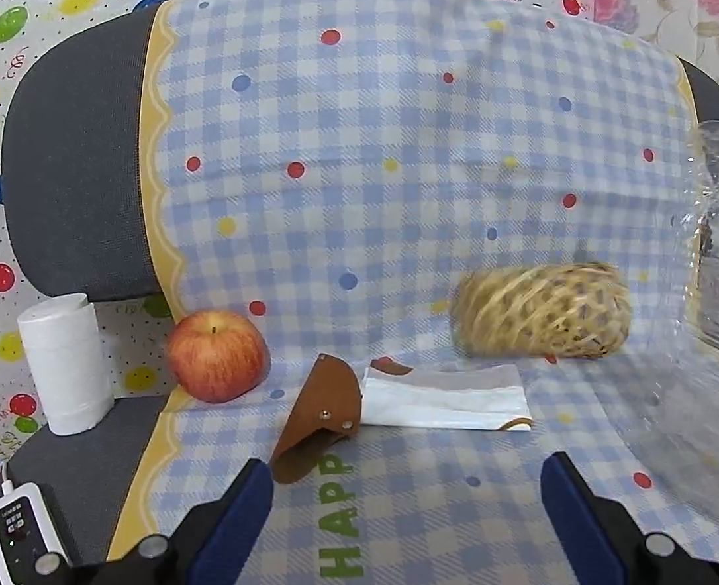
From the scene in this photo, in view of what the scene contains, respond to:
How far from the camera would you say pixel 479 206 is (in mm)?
338

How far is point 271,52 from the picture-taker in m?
0.286

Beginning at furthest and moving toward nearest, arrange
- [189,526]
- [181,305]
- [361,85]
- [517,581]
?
[181,305] → [361,85] → [517,581] → [189,526]

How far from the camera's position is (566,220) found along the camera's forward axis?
0.358m

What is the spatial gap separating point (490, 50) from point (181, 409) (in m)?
0.409

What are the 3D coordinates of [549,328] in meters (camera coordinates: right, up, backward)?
(0.152, -0.026, -0.303)

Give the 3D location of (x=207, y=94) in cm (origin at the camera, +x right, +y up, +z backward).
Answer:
(-12.5, 16.4, -28.9)

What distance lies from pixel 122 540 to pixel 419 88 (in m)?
0.386

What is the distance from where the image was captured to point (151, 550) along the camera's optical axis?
0.207 ft

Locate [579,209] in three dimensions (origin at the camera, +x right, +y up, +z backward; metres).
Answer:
(0.211, 0.089, -0.353)

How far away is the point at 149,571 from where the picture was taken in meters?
0.057

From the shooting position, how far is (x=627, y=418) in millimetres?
259

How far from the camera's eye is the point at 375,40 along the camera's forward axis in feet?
0.942

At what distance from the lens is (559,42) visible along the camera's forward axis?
1.055ft

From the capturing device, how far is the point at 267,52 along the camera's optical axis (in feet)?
0.939

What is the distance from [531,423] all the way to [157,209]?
0.335 meters

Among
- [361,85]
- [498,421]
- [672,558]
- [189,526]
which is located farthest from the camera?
[361,85]

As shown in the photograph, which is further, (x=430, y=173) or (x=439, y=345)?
(x=439, y=345)

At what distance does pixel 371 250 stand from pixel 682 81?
444 mm

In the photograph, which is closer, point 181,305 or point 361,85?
point 361,85

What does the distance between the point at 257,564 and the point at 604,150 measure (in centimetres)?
45.1

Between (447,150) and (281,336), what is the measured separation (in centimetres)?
21.6

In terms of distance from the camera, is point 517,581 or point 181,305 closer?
point 517,581
